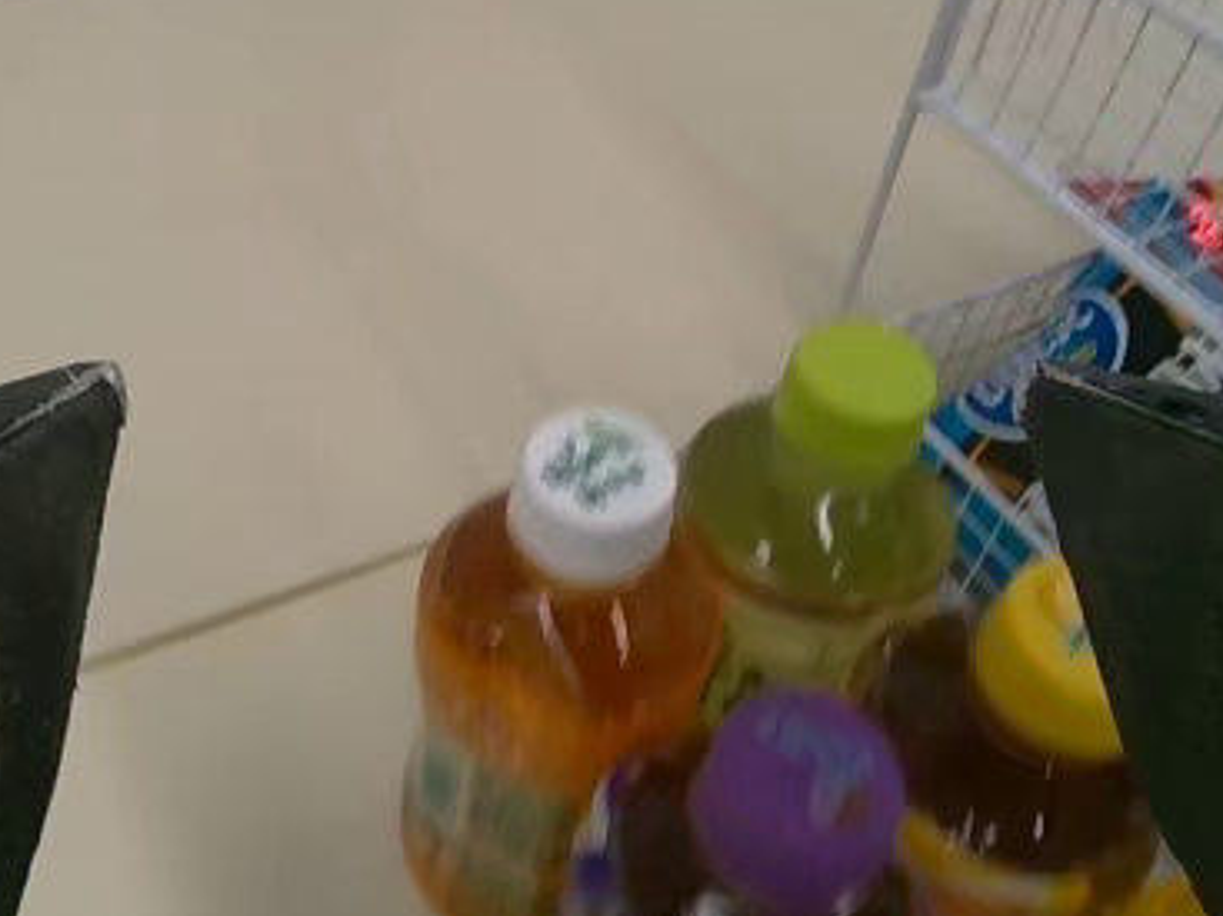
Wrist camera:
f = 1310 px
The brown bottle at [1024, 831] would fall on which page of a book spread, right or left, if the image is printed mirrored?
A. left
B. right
A
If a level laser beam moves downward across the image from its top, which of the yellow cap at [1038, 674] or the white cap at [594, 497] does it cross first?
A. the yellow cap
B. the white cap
B
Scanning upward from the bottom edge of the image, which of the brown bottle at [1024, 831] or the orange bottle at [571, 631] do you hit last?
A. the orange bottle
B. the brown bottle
A
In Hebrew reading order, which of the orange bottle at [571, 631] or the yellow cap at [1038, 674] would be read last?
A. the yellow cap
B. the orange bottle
B
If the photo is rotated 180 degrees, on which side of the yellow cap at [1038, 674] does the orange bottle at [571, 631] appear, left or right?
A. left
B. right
B
